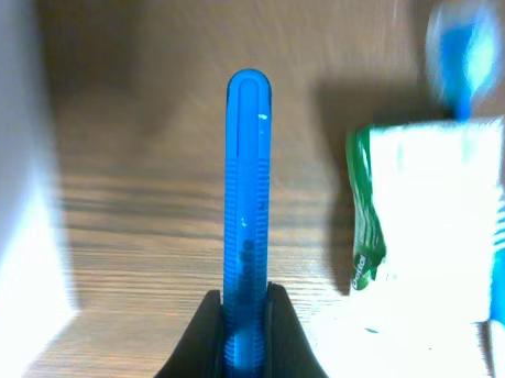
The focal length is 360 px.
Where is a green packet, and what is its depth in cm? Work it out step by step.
Location: (370, 246)
Opposite edges: (362, 130), (369, 283)
Apparent span = sqrt((369 - 362)^2 + (283 - 130)^2) = 153 px
Actual span ≈ 6.4 cm
Distance from the camera = focal length * actual span / apparent span = 360 * 6.4 / 153 = 15.1 cm
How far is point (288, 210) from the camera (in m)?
0.171
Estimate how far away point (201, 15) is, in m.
0.162
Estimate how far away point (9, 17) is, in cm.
16.4
